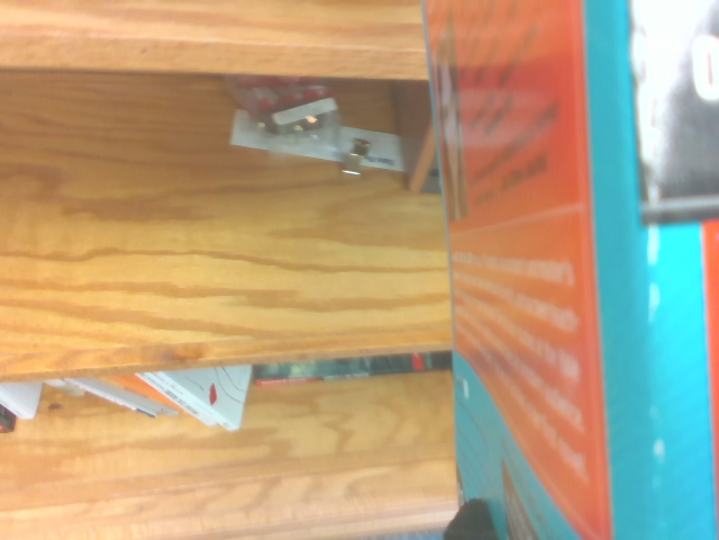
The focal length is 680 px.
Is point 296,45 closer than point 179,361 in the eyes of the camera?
Yes

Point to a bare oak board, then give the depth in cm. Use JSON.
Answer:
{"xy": [214, 248], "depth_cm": 64.7}

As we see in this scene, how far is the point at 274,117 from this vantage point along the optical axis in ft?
2.351

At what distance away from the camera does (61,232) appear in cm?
62.5

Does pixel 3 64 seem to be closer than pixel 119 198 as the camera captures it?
Yes

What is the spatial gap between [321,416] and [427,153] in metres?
0.456

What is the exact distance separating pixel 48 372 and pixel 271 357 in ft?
0.589

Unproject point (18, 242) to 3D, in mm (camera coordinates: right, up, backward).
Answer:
(-304, 19, -611)

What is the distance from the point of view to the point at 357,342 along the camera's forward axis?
0.625 meters

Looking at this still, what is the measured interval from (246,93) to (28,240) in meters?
0.262

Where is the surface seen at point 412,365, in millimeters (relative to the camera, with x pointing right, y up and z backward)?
(78, -152, -1019)

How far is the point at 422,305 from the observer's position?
658mm

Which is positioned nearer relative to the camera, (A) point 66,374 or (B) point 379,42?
(B) point 379,42

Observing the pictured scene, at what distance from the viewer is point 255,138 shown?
722 millimetres

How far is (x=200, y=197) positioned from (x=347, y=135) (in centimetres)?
17.9

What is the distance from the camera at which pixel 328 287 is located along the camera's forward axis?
649mm

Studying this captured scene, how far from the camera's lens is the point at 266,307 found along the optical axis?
0.625m

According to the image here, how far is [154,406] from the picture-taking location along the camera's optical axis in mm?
891
